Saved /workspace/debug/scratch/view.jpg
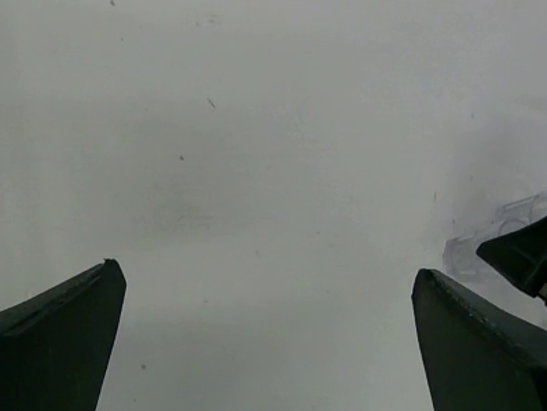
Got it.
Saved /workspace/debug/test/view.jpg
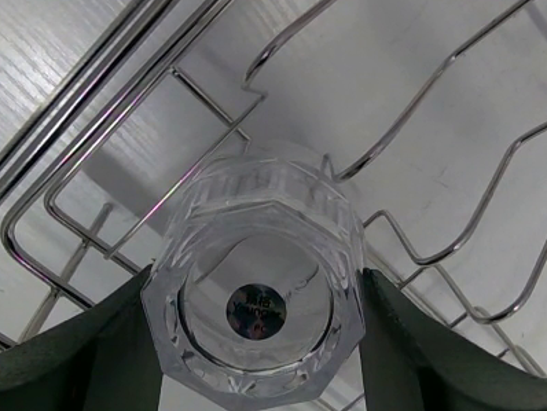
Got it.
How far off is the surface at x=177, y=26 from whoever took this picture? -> roughly 18.7 cm
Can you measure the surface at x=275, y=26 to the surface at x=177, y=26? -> roughly 3.4 cm
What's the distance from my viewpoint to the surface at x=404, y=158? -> roughly 21.5 cm
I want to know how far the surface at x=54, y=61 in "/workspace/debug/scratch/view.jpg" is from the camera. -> roughly 38.3 cm
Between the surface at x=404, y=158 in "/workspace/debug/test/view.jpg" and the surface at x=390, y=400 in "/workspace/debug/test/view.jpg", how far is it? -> roughly 13.9 cm
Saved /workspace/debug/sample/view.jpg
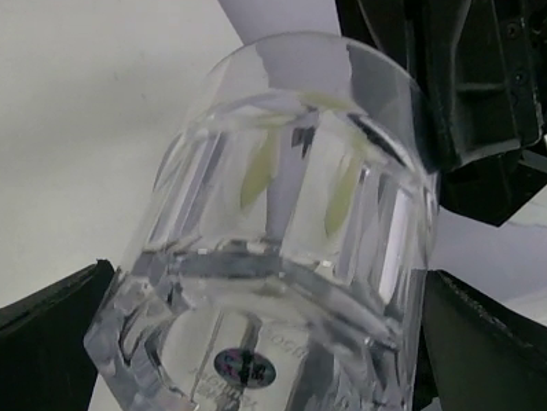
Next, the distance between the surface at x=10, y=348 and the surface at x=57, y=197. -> roughly 40.3 cm
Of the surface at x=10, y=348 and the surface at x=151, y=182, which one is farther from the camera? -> the surface at x=151, y=182
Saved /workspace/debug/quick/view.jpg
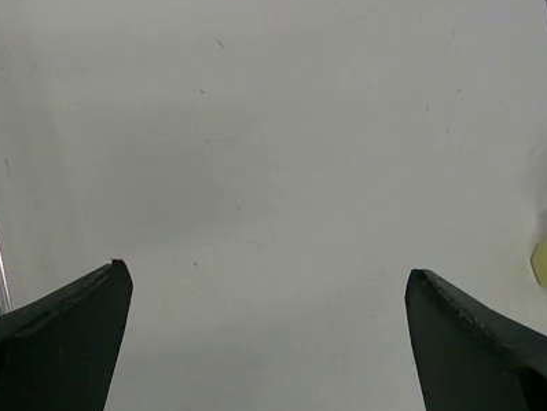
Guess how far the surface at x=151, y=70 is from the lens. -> roughly 47.5 cm
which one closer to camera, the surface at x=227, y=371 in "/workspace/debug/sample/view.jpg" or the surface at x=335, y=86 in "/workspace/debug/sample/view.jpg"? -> the surface at x=227, y=371 in "/workspace/debug/sample/view.jpg"
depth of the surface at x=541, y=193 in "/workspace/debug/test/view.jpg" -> roughly 22.8 cm
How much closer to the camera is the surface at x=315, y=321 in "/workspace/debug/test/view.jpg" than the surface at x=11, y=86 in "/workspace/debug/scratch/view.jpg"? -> 22.6 cm
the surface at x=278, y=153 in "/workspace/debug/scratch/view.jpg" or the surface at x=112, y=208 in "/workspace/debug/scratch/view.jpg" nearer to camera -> the surface at x=112, y=208 in "/workspace/debug/scratch/view.jpg"
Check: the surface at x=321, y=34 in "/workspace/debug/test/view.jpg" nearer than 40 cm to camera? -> yes
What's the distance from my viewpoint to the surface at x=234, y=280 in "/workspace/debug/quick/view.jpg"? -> roughly 47.0 cm
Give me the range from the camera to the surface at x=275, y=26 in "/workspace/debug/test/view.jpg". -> roughly 19.1 cm
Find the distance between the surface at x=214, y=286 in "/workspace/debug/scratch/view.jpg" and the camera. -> roughly 41.4 cm
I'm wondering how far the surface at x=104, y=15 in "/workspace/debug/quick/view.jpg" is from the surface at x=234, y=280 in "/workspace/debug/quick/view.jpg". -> roughly 25.4 cm
